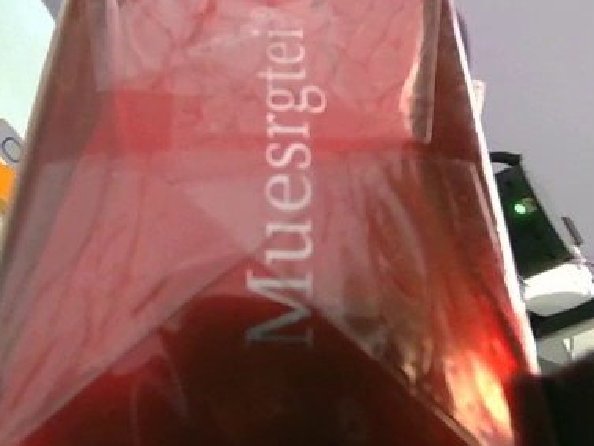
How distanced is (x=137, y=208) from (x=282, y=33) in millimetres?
34

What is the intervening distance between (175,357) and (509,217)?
28.1 centimetres

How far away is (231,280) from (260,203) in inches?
0.40

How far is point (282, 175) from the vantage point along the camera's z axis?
7.3cm

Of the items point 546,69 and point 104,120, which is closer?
point 104,120

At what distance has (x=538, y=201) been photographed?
30.9cm

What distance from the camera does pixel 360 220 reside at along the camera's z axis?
70 mm

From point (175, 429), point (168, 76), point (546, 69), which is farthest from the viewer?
point (546, 69)

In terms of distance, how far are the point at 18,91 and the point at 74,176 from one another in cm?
67.1

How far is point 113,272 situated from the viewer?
0.065 meters

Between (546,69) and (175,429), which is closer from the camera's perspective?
(175,429)

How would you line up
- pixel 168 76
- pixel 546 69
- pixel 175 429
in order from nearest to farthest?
pixel 175 429
pixel 168 76
pixel 546 69

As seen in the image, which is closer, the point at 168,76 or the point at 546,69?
the point at 168,76

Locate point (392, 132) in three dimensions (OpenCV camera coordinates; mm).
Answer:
(12, -11, 78)

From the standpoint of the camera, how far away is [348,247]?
0.223 feet

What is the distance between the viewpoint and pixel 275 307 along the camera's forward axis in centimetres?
6.4

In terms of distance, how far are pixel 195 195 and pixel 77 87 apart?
0.023 metres

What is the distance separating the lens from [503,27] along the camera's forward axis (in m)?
0.817

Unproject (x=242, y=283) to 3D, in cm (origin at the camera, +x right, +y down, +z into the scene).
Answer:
(-0.6, 0.6, 6.5)

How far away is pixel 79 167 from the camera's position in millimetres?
71

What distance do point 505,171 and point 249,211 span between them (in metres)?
0.272

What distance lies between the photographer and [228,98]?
7.9 centimetres

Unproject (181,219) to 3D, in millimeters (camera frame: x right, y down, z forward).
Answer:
(-13, 0, 69)
